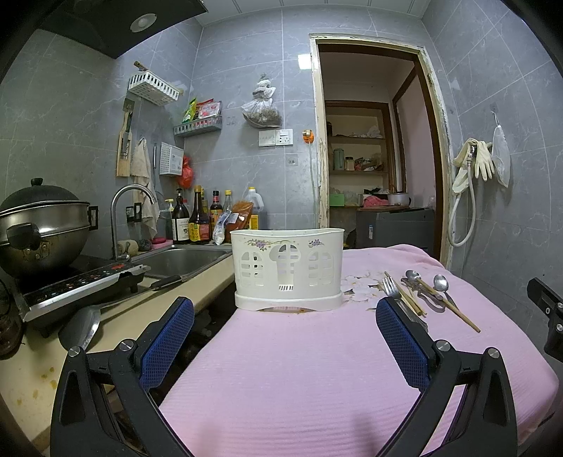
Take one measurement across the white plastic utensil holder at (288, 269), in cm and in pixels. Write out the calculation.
Actual size: about 17.8 cm
Edge pixels: (234, 271), (341, 269)
Apparent size = sqrt((341 - 234)^2 + (271 - 269)^2) = 107 px
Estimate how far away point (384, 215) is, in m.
1.304
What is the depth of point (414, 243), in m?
1.311
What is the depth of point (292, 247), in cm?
32.1
